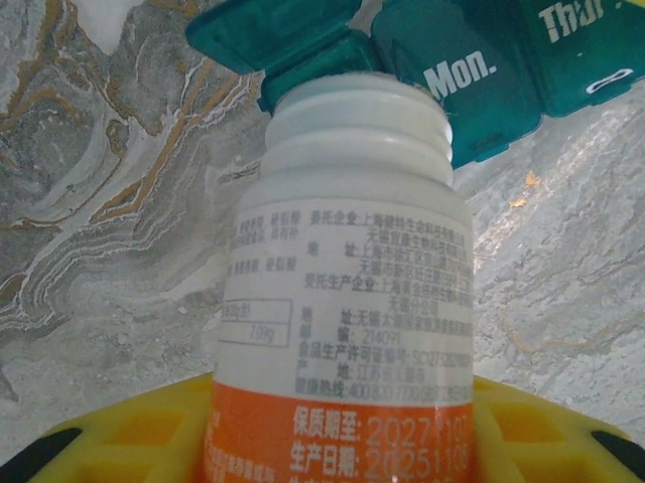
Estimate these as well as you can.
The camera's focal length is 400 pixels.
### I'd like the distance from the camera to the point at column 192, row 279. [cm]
About 12.6 centimeters from the camera.

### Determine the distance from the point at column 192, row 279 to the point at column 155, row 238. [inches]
I'd say 0.7 inches.

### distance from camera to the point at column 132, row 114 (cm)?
Roughly 11.2 centimeters from the viewpoint.

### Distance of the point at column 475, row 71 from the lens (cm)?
Close to 8.7 centimeters.

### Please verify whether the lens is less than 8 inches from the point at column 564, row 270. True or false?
True.

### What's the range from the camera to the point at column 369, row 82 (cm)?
The point at column 369, row 82 sits about 6.4 centimeters away.

